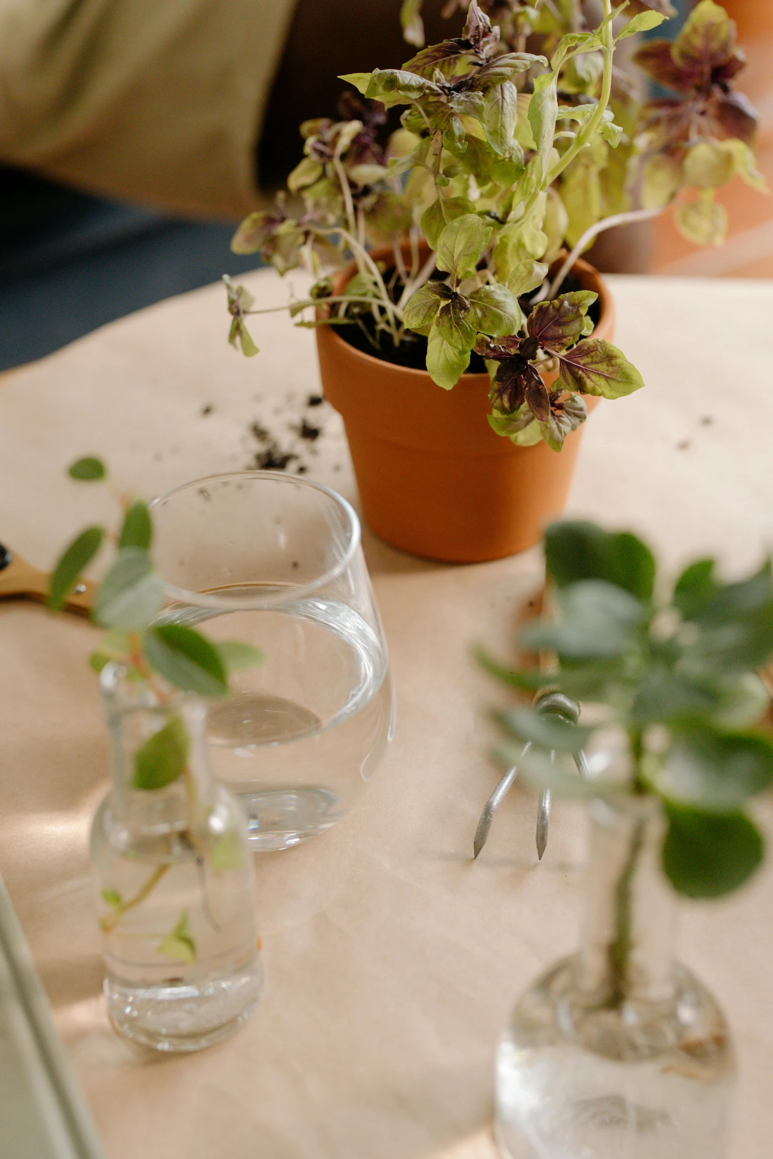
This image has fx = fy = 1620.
Need to know the nearer one: the plant cutting in water at (153, 687) or the terracotta pot at (444, 453). Answer in a sentence.
The plant cutting in water is closer to the camera.

Is the glass rim at (276, 596) in excess of 0.3 meters from the lens?
yes

From the viewpoint of this shot, is the metal hand fork under 1 meter away?
yes

Say the depth of the surface at (517, 529). Use m. Answer in a sentence.
The camera is 0.790 meters from the surface at (517, 529).

